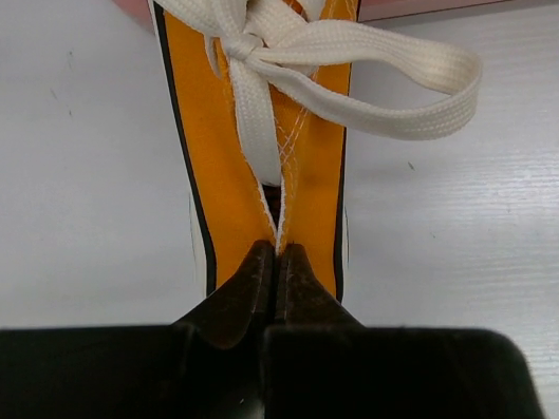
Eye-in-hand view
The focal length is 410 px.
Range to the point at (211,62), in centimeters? Somewhere near 12.8 centimeters.
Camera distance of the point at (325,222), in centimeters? 14.6 centimeters.
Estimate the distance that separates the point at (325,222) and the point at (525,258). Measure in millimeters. ~154 millimeters
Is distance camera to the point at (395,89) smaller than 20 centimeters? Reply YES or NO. NO
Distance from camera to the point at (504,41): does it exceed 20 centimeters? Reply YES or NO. YES
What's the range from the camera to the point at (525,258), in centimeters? That's 23.2 centimeters.
